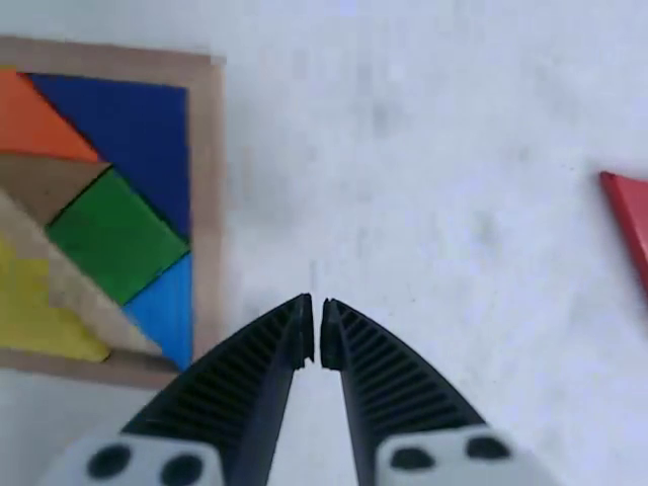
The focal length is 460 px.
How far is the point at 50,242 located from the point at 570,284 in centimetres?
18.0

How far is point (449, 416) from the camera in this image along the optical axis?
85 millimetres

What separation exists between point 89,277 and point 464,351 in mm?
137

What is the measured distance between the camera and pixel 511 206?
15.2 cm

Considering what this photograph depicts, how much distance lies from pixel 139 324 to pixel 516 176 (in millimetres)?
140

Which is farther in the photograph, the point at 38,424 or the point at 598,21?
the point at 38,424

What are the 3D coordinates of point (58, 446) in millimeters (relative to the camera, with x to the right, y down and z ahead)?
(-118, 86, 194)

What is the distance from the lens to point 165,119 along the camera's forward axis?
0.468ft

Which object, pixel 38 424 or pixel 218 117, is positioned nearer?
pixel 218 117

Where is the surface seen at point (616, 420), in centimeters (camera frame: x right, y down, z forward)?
(10.7, 6.8, 17.4)

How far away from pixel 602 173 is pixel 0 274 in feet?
0.684

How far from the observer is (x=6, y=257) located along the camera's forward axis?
0.162 meters

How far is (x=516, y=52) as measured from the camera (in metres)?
0.137

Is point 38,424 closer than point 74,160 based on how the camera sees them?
No

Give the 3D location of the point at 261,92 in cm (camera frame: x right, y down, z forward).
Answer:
(-2.3, -4.8, 14.5)

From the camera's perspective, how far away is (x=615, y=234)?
15.3cm

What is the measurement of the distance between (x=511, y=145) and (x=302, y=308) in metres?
0.084

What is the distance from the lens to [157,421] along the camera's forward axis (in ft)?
0.273

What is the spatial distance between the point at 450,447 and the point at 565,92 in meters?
0.115

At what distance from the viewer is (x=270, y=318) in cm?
11.8

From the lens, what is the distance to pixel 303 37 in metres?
0.139
